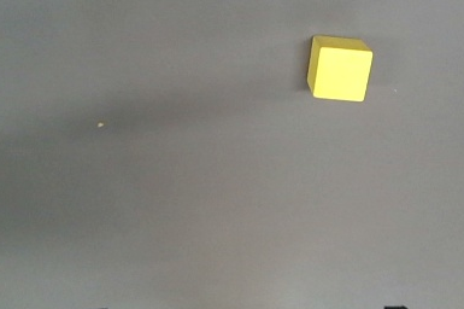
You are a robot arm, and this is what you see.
the yellow block z-depth - 43.6 cm.
required jaw opening for the yellow block - 5.7 cm.
